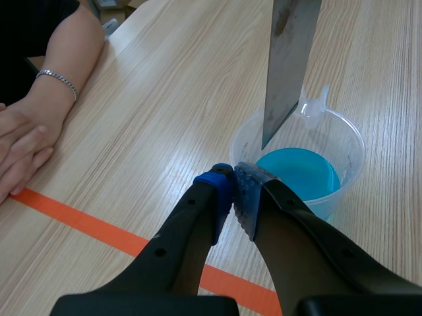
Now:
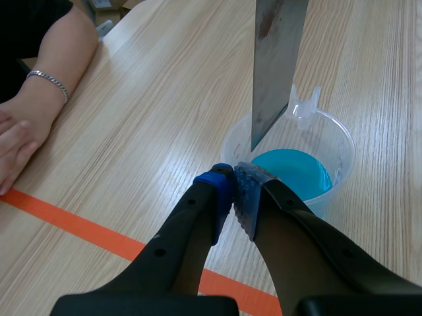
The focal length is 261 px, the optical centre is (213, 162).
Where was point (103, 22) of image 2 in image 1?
[108, 20]
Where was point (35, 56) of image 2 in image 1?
[43, 55]
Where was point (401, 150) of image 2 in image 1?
[409, 150]
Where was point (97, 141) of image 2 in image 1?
[104, 140]
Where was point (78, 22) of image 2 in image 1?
[85, 21]
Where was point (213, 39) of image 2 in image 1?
[220, 38]
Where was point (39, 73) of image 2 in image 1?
[50, 72]
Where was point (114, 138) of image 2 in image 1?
[121, 136]
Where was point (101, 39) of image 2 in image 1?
[108, 37]
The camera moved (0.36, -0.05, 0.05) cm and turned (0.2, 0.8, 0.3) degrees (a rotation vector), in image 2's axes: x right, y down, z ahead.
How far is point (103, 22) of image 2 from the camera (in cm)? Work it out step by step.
Same point in image 1: (108, 20)
Lens distortion: small
Without the rotation = (108, 20) rotated by (-0.2, -0.8, -0.3) degrees = (103, 21)
Disparity in y = 21 − 22 = -1 px, too small to triangulate
Depth ≈ 197.6 cm
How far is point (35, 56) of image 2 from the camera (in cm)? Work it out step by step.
Same point in image 1: (43, 55)
Lens distortion: small
Without the rotation = (43, 55) rotated by (-0.2, -0.8, -0.3) degrees = (37, 56)
Disparity in x = 37 − 35 = 2 px, too small to triangulate
Depth ≈ 49.8 cm
